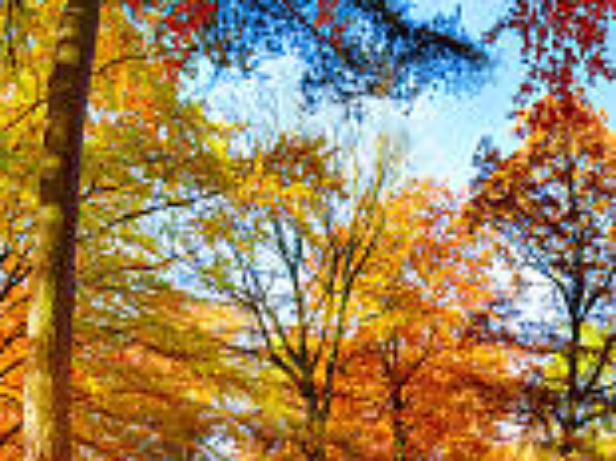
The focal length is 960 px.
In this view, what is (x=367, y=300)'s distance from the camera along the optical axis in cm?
1759

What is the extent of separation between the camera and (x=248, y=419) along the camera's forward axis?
15.7 meters

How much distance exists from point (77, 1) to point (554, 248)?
996 cm

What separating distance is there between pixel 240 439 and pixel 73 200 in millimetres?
7337

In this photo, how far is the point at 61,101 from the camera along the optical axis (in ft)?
31.8

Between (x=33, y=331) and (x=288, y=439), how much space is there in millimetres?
7448

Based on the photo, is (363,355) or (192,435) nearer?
(192,435)

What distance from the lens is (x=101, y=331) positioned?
14.1m

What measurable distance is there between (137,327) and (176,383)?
1608 millimetres

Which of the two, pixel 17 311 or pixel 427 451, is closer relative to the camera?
pixel 17 311

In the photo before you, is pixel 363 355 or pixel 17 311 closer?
pixel 17 311

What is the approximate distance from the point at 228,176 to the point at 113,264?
2049 millimetres

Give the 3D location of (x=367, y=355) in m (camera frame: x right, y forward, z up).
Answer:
(1.20, 18.54, -2.34)

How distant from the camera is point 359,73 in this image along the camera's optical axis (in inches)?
420

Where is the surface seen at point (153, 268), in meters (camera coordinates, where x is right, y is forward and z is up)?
(-1.84, 14.34, -0.53)

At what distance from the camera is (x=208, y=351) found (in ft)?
48.6

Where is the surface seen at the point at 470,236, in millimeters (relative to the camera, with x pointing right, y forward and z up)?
(3138, 18579, -102)

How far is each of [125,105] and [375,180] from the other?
6.14 metres

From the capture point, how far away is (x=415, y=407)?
17.6 m

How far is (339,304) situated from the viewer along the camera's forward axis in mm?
17661

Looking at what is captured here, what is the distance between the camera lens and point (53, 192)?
953cm
